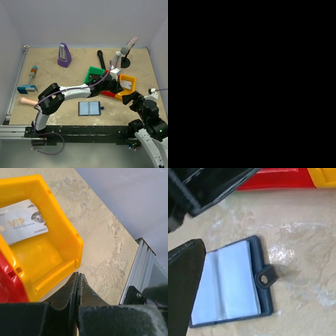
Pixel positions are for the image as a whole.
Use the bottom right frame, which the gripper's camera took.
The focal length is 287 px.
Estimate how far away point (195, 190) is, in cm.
18.6
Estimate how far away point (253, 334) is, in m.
0.371
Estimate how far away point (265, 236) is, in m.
0.379
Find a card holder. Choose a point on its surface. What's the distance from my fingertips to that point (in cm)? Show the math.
Where the fingertips would meet: at (283, 244), depth: about 14.9 cm
Card holder: at (233, 281), depth: about 38.4 cm
Forward = object depth - fingertip depth = 38.4 - 14.9 = 23.5 cm
Right of the fingertips: about -6.9 cm
Down from the fingertips: about 7.8 cm
Straight-line distance = sqrt(forward^2 + right^2 + down^2) = sqrt(23.5^2 + (-6.9)^2 + 7.8^2) = 25.7 cm
